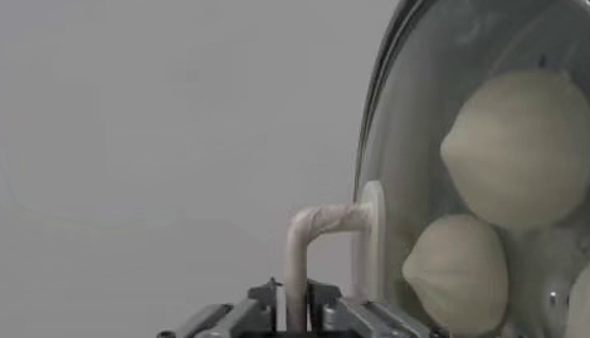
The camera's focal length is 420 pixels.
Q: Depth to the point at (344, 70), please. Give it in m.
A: 0.568 m
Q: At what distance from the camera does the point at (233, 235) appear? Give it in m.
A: 0.530 m
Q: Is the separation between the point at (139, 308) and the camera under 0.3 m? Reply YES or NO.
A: NO
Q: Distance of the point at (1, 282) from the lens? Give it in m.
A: 0.495 m
